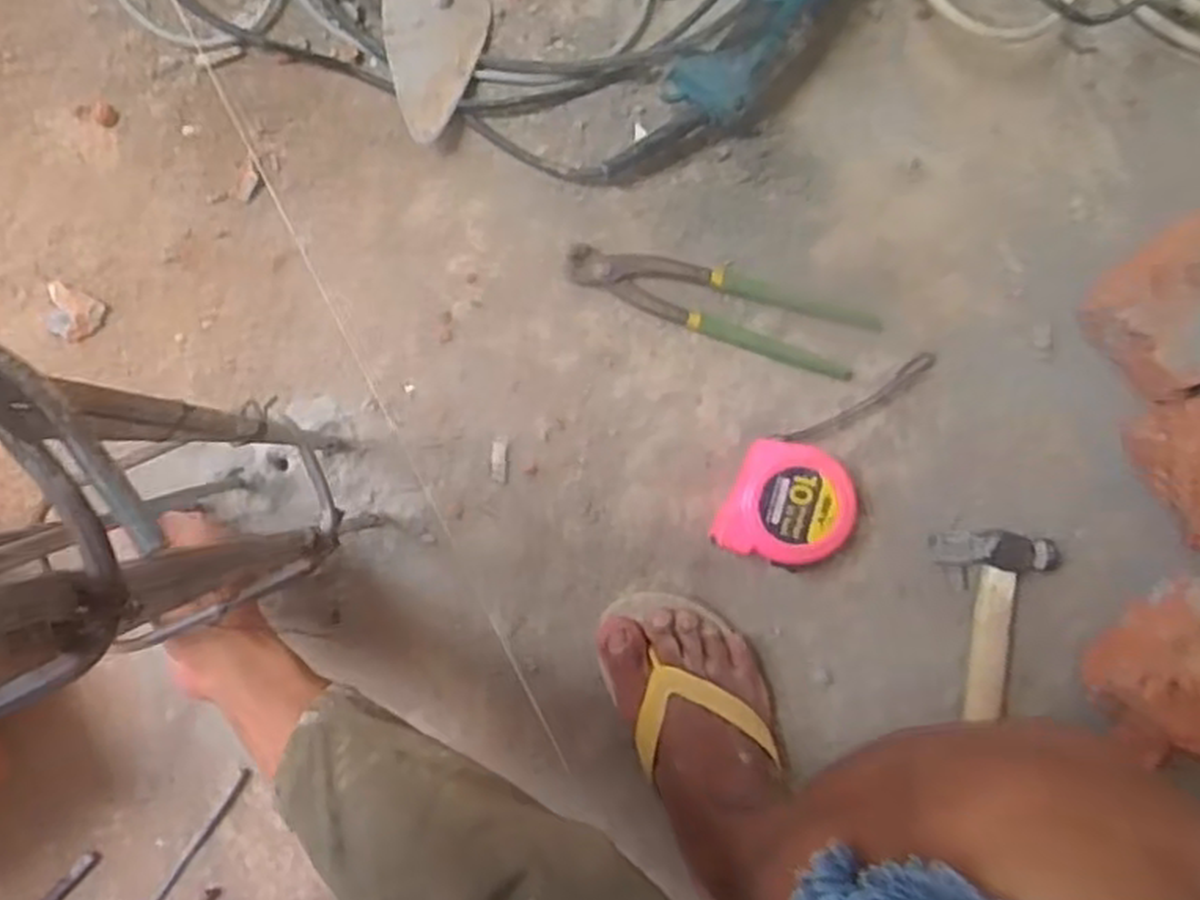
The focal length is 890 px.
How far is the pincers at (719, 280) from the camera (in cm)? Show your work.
Opposite edges: (567, 275), (850, 369)
Real size: about 21.5 cm
Size in the image = sqrt((850 - 567)^2 + (369 - 275)^2) = 298 px
Depth = focal length * real size / size in the image = 890 * 21.5 / 298 = 64.2 cm
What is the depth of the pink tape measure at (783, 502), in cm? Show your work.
Opposite edges: (730, 487), (855, 529)
Real size: about 9.5 cm
Size in the image = sqrt((855 - 730)^2 + (529 - 487)^2) = 132 px
Depth = focal length * real size / size in the image = 890 * 9.5 / 132 = 64.1 cm
